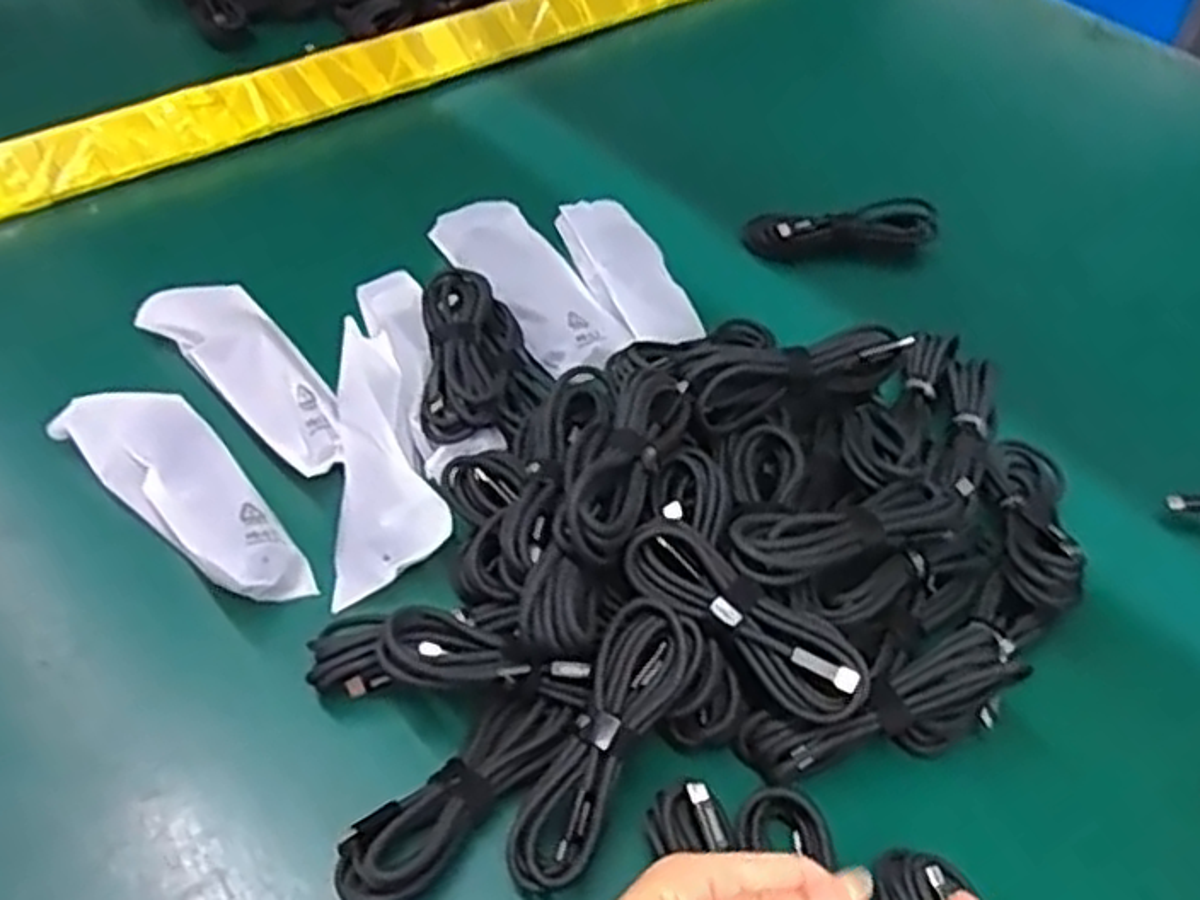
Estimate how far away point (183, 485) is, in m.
0.460
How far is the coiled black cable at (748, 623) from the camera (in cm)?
40.2
